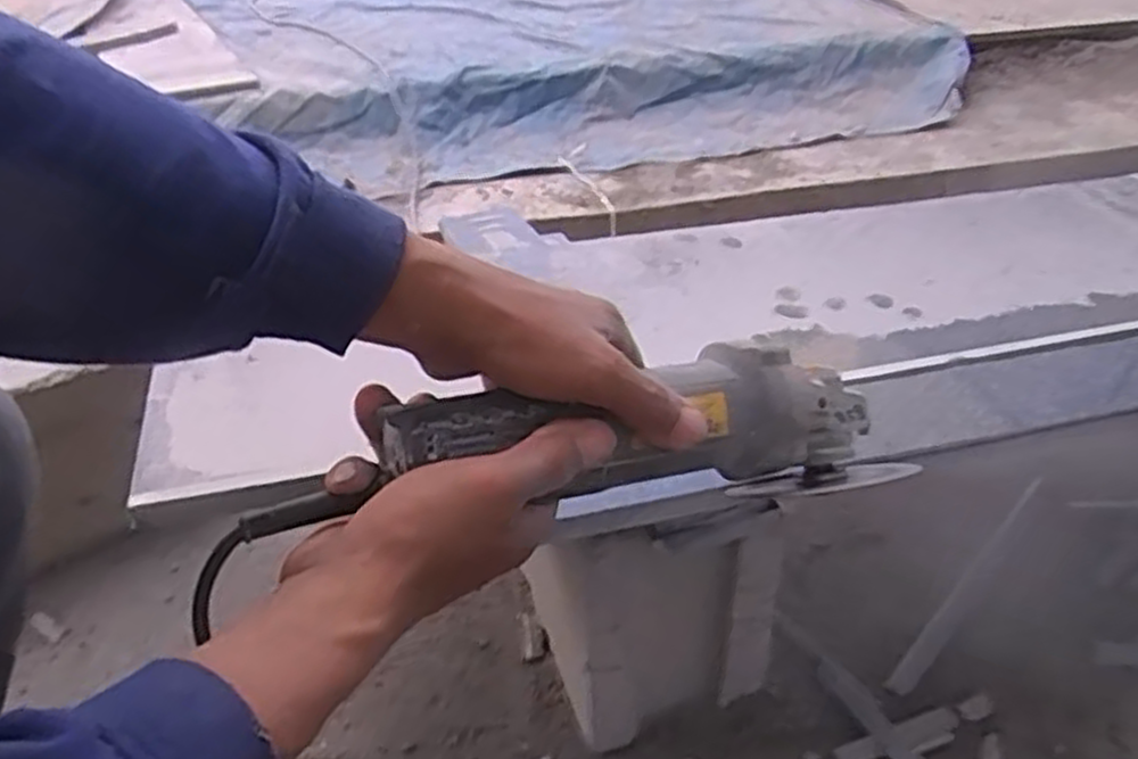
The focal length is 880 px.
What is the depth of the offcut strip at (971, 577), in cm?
78.4
